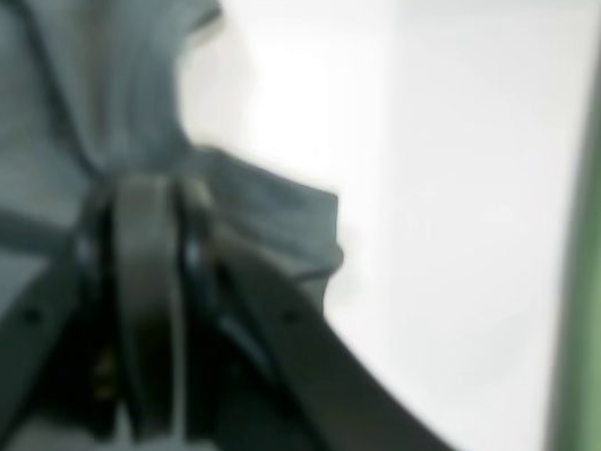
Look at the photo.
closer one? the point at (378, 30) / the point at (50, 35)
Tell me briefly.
the point at (50, 35)
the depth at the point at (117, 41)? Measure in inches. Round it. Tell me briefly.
9 in, roughly.
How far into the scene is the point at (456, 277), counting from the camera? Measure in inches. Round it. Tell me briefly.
Roughly 10 in from the viewpoint.
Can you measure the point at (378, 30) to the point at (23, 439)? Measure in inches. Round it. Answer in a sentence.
It's about 9 in.
